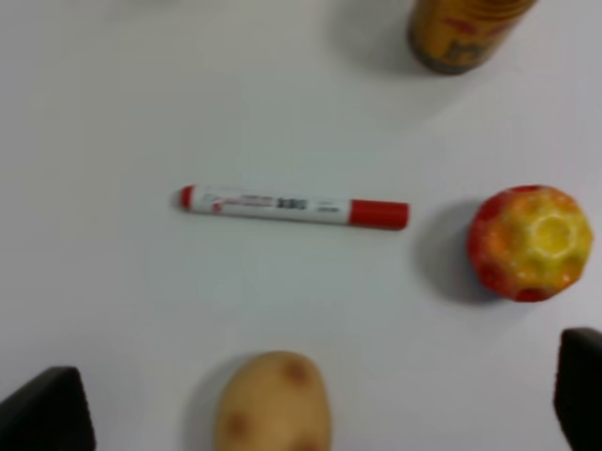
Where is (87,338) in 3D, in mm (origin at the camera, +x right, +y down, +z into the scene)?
(-132, 73, 360)

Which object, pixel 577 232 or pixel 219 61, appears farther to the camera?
pixel 219 61

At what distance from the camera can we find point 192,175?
0.382 meters

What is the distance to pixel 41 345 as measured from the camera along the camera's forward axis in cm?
35.9

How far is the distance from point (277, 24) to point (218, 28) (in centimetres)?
4.1

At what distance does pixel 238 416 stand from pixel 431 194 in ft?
0.607

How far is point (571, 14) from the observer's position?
405 mm

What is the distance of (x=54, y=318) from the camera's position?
1.188ft

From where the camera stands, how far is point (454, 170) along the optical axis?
0.381 metres

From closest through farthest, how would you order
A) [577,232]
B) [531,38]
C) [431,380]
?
1. [577,232]
2. [431,380]
3. [531,38]

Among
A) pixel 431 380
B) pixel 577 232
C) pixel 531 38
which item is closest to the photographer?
pixel 577 232

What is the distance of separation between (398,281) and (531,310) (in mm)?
85

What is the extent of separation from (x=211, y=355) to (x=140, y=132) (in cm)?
15.7

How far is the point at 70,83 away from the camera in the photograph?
0.396 m

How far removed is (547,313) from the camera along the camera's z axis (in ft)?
1.189

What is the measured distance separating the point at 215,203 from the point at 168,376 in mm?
111

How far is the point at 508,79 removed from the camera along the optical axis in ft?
1.294

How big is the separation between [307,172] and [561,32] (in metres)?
0.204

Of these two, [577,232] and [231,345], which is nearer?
[577,232]

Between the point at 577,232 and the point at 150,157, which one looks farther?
the point at 150,157

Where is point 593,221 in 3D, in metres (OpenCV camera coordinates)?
(0.190, 0.000, 0.374)

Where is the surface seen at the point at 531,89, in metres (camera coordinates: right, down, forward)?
(0.158, -0.090, 0.393)

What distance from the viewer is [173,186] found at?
38.0cm
